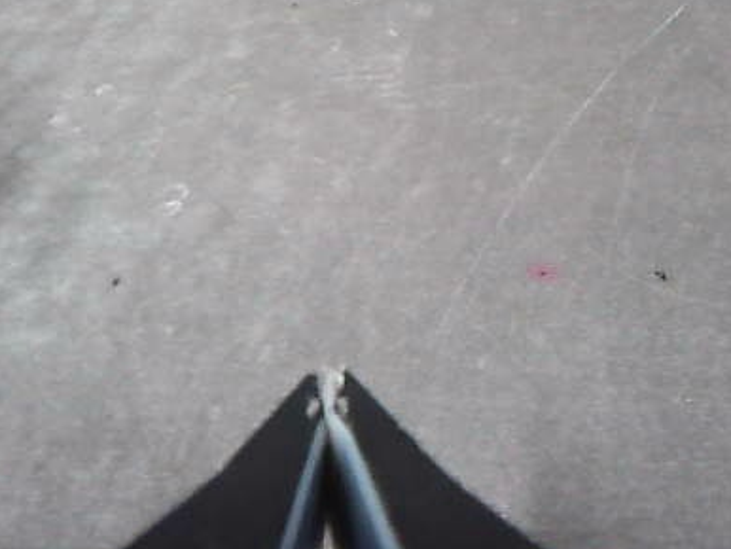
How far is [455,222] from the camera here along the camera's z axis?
31.6 centimetres

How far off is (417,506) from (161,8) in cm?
48.3

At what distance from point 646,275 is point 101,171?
239mm

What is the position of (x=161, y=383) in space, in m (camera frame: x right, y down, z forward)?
(-0.067, 0.036, 0.279)

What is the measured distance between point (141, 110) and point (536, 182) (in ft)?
0.680

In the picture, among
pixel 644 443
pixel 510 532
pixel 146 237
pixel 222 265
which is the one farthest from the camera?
pixel 146 237

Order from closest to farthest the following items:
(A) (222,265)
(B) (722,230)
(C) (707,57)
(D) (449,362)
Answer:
(D) (449,362), (B) (722,230), (A) (222,265), (C) (707,57)

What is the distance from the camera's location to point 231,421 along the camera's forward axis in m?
0.263

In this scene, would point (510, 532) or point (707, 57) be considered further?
point (707, 57)

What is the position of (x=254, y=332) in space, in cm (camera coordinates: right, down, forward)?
(-3.8, 2.0, 29.0)

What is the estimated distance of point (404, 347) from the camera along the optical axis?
27.4 centimetres

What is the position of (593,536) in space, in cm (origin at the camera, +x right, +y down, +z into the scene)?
(5.6, 6.4, 21.7)

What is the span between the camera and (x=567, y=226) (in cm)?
30.4

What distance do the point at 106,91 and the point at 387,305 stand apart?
235 mm

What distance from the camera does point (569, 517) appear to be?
8.75 inches

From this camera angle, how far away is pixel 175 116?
410 millimetres

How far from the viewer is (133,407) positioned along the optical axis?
273 millimetres

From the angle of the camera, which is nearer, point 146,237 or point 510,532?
point 510,532

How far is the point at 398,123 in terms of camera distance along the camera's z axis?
0.373 m

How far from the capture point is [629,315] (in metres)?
0.269

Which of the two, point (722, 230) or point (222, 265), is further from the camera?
point (222, 265)

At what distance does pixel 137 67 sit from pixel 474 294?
0.866 feet

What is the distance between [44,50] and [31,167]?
0.134 m
